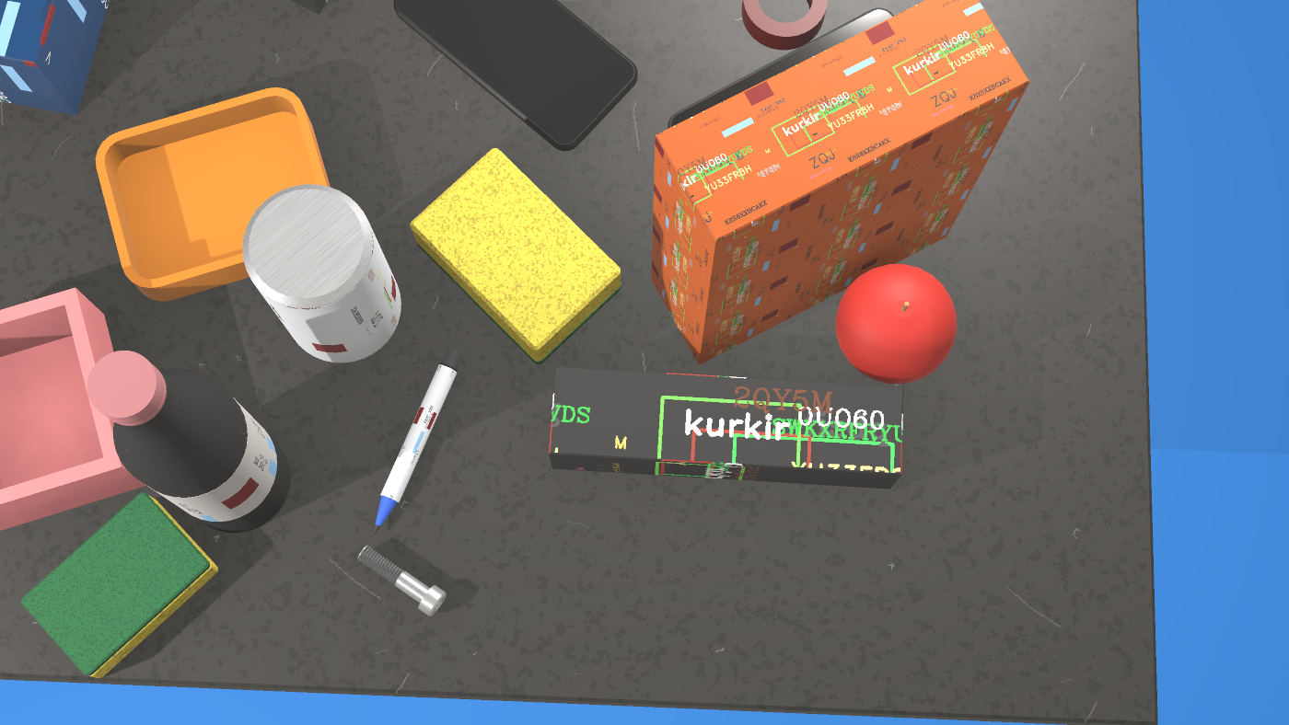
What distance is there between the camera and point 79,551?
967 millimetres

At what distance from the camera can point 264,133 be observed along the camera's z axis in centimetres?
104.9

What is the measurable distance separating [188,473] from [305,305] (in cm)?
10.6

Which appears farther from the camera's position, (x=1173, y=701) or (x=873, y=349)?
(x=1173, y=701)

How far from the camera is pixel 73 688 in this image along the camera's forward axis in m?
1.701

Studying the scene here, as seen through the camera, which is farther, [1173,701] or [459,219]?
[1173,701]

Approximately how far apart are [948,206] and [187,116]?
0.432m

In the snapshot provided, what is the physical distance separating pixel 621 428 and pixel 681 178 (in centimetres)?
20.1

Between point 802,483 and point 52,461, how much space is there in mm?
417

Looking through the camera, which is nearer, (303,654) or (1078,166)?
(303,654)

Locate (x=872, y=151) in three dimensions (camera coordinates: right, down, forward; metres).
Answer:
(0.102, -0.095, 0.808)

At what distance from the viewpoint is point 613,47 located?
3.474 ft

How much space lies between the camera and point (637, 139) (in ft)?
3.453

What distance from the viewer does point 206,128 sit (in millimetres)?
1043

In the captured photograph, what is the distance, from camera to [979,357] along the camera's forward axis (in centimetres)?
102.1

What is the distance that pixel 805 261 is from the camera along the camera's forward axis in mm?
918

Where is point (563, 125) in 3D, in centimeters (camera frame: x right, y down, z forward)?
(-4.7, -13.8, 104.6)
